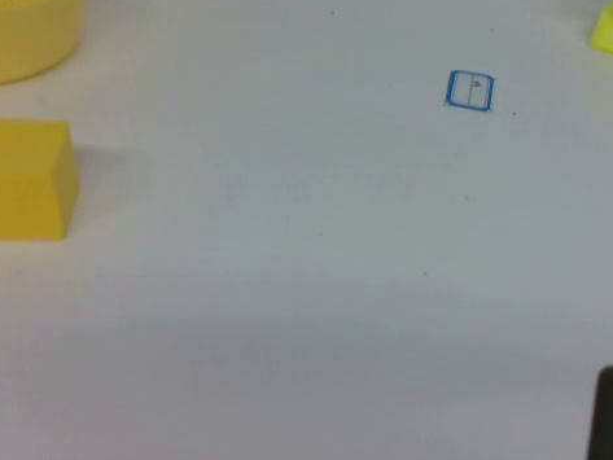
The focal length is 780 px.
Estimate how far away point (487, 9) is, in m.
0.529
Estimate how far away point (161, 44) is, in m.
0.455
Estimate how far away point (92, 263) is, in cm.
32.4
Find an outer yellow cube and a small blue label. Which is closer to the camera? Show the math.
Outer yellow cube: at (16, 169), depth ~ 30.6 cm
Small blue label: at (468, 87), depth ~ 45.3 cm
Depths: 30.6 < 45.3
Closer to the camera: outer yellow cube
